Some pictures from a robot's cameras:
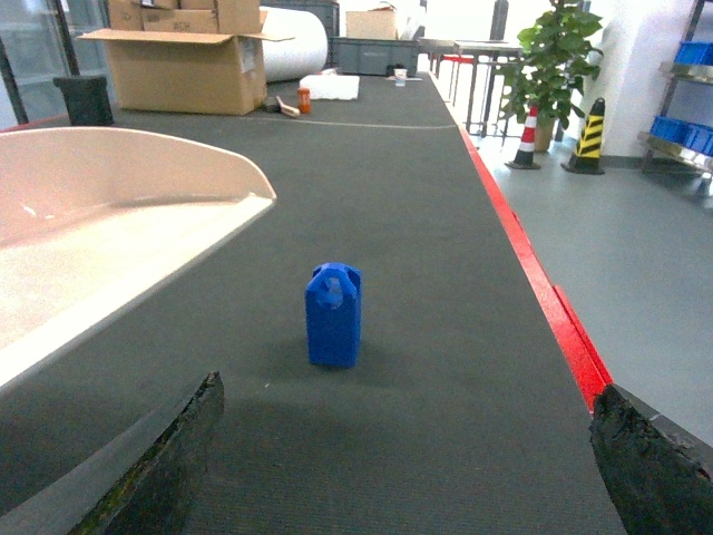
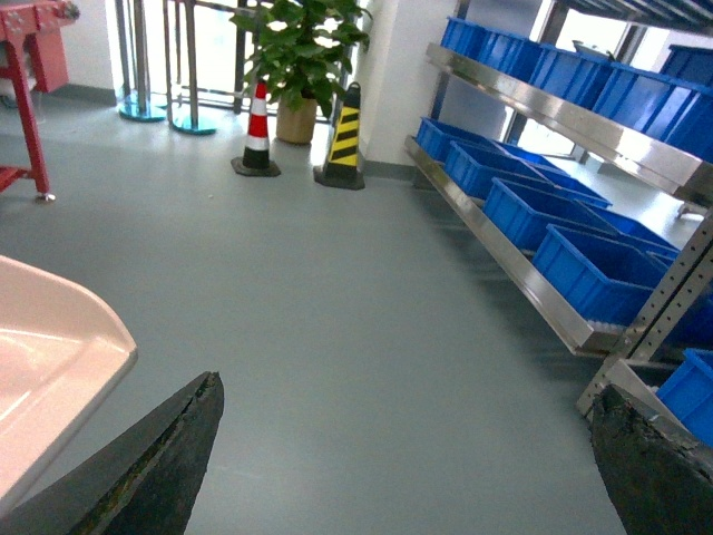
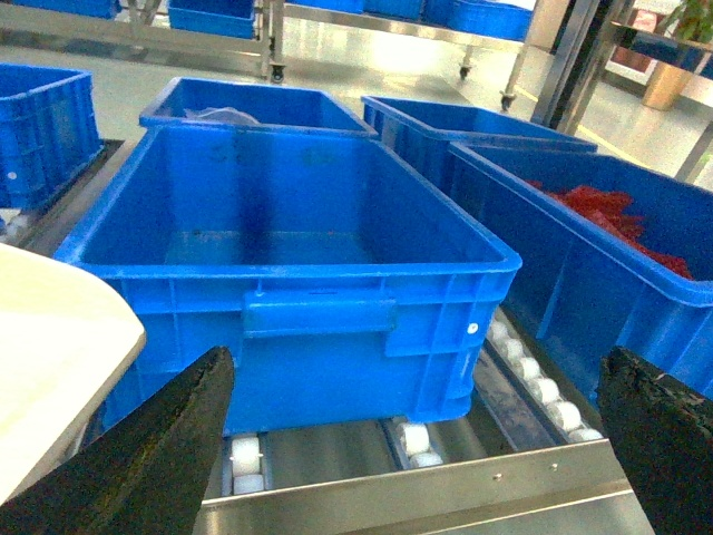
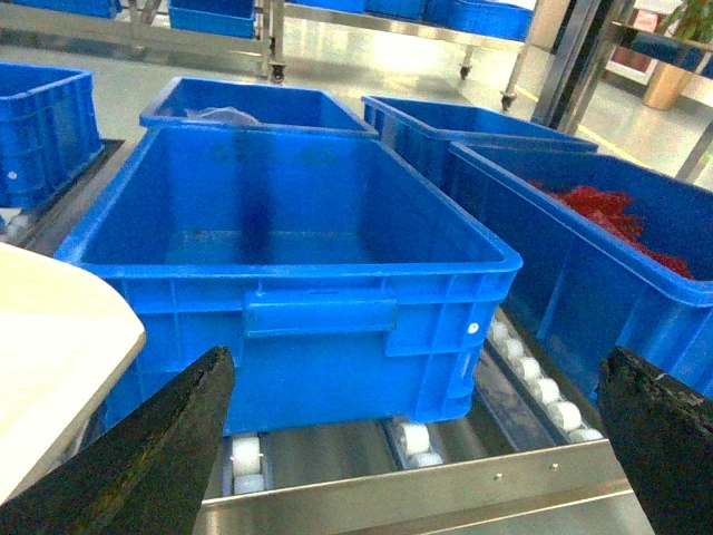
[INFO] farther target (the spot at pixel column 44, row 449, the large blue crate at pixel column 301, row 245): the large blue crate at pixel column 301, row 245
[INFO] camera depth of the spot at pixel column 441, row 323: 35 cm
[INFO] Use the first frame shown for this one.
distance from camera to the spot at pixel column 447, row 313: 51 cm
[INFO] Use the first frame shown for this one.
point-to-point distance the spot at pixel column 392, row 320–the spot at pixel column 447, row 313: 7 cm
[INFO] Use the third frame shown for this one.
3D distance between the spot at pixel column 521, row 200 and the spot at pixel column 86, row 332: 50 cm
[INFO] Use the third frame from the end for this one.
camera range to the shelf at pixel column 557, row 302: 156 cm
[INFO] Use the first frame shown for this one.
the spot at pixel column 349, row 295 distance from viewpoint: 39 cm
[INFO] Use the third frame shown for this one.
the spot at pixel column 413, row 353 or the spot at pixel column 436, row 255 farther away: the spot at pixel column 436, row 255
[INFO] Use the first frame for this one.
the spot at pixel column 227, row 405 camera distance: 38 cm
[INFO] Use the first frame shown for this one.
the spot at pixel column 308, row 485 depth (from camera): 32 cm
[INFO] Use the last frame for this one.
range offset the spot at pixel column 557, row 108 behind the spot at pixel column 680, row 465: 96 cm
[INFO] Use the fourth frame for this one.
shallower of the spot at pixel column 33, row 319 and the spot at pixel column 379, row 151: the spot at pixel column 33, row 319
